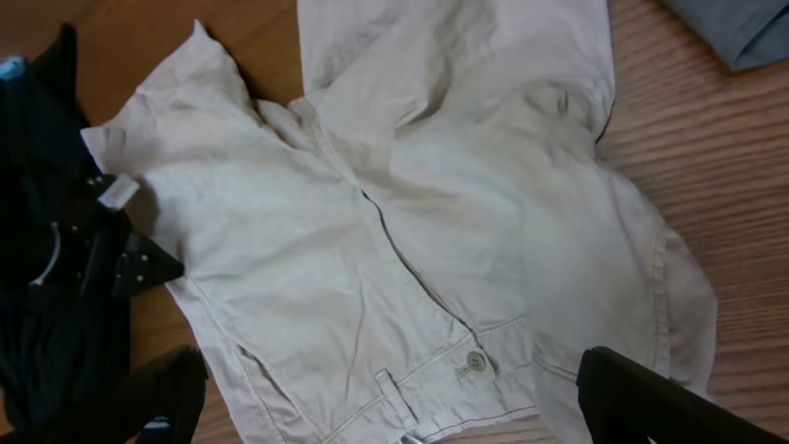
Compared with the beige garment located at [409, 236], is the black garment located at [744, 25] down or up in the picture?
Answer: up
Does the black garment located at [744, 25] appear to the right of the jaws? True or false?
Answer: true
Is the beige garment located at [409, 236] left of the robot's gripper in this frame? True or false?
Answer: false
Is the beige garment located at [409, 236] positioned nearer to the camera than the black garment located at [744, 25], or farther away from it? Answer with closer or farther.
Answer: farther
